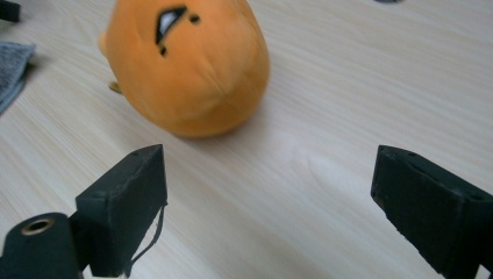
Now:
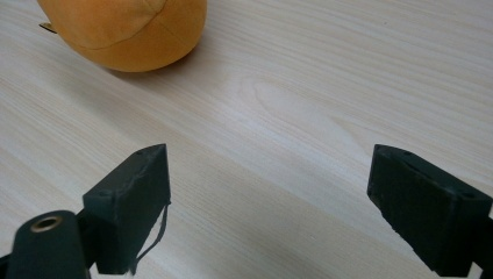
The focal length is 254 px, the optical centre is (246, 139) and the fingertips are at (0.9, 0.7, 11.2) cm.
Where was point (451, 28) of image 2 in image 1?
out of view
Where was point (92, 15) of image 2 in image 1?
[165, 96]
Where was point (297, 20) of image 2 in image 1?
[352, 86]
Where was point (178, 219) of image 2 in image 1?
out of view
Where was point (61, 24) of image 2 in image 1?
[130, 93]
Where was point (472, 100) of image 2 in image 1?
out of view
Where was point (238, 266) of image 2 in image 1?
out of view
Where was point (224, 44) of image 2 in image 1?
[277, 106]
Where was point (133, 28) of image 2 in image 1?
[202, 109]
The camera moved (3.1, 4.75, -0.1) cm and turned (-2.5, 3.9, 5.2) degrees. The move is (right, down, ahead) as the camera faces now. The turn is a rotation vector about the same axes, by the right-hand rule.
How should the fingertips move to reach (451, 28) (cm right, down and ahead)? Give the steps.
In image 1: out of view, so can't triangulate
Depth: about 23.7 cm
Right of the camera: about 19.4 cm
Down from the camera: about -10.5 cm
Offset = (right, down, depth) - fingertips = (19.4, -10.5, 23.7) - (0.9, 0.7, 11.2) = (18.5, -11.2, 12.5) cm
If I closed now, would that point be between the fingertips? no
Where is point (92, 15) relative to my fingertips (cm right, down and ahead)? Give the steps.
In image 1: (165, 96)
Lens distortion: small
With the camera's turn undone = (165, 96) rotated by (2.5, -3.9, -5.2) degrees = (141, 92)
Disparity in y = 92 - 15 = 77 px
Pixels from centre = 92 - 139 = -47 px
Depth = (focal length * move down - pixels from centre * move ahead) / disparity = (254 * 4.75 - (-47) * (-0.1)) / 77 = (1206.5 - 4.7) / 77 = 1201.8 / 77 = 15.6 cm
Right of the camera = (x - centre x) * depth / focal length = (92 - 246) * 15.6 / 254 = -9.5 cm
Down from the camera = (y - centre y) * depth / focal length = (15 - 139) * 15.6 / 254 = -7.6 cm
Offset = (right, down, depth) - fingertips = (-9.5, -7.6, 15.6) - (0.9, 0.7, 11.2) = (-10.4, -8.3, 4.4) cm
If I closed now, would that point be between the fingertips? no
